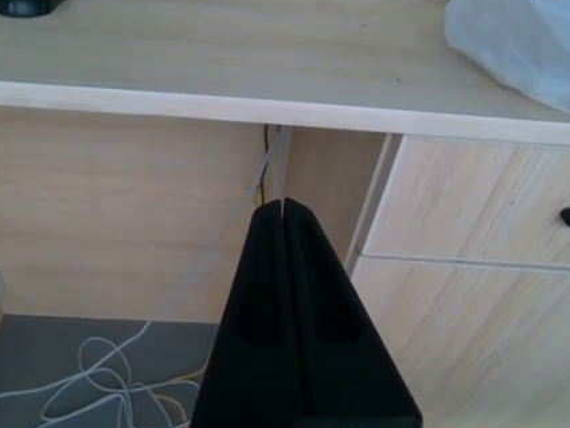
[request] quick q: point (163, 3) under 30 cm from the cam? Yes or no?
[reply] no
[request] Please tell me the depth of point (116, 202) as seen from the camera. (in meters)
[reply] Its depth is about 0.915 m.
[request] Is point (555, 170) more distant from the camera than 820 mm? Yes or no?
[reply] no
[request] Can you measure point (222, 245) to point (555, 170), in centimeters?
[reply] The distance is about 77.8 cm.
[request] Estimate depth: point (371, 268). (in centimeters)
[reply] 41.0 cm.
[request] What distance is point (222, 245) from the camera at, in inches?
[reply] About 40.8 in.
